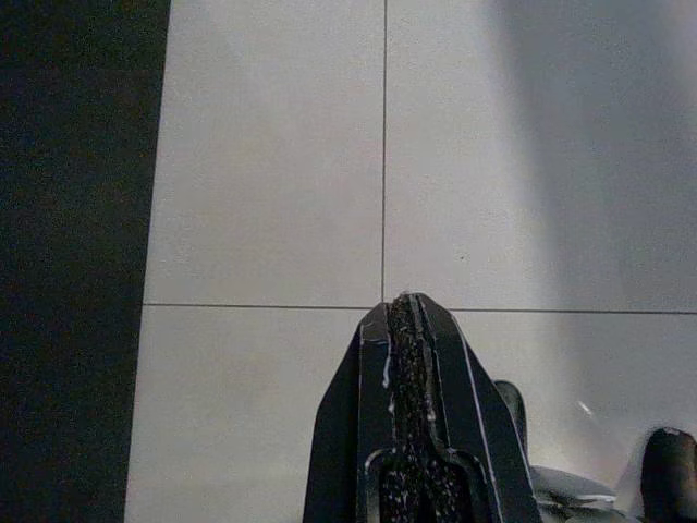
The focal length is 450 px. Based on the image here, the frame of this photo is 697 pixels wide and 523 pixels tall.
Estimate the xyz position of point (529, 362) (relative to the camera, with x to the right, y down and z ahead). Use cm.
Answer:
(25.7, 15.1, 64.2)

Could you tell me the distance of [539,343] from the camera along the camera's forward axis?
64.5 centimetres

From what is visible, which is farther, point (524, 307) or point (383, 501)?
point (524, 307)

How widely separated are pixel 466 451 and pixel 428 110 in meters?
0.727

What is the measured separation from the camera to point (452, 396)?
0.237 ft

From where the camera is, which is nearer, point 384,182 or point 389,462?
point 389,462

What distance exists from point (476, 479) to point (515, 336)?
0.636 meters

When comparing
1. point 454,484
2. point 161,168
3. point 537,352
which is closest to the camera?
point 454,484

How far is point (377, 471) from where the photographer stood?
0.064m

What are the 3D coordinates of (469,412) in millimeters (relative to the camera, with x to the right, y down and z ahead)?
(19, 24, 70)

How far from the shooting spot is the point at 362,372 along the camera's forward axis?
0.261 feet

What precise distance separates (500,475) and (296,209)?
688mm

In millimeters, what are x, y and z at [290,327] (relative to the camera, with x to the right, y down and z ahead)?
(-98, 108, 699)

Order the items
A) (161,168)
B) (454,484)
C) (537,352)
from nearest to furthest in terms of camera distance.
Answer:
(454,484)
(537,352)
(161,168)

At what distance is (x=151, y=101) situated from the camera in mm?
706

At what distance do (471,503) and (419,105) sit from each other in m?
0.738

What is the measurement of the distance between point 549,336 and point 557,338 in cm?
1.1

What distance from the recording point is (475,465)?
0.063 meters

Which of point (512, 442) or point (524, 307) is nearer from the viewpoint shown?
point (512, 442)

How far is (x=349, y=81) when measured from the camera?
0.757 metres

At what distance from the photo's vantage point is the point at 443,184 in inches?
27.84

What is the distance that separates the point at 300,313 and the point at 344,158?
0.863ft

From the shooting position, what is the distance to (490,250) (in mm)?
680
